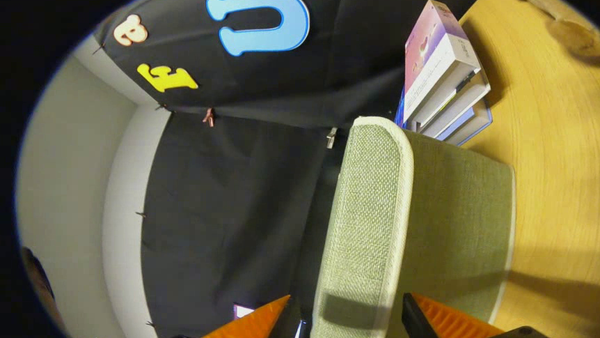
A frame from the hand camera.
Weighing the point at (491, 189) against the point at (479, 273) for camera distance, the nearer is the point at (479, 273).
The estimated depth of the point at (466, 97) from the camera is 0.198 m.
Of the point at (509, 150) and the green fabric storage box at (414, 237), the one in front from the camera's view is the green fabric storage box at (414, 237).
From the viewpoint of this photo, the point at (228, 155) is 1.190 m away.
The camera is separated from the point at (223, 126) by 1.265 m.
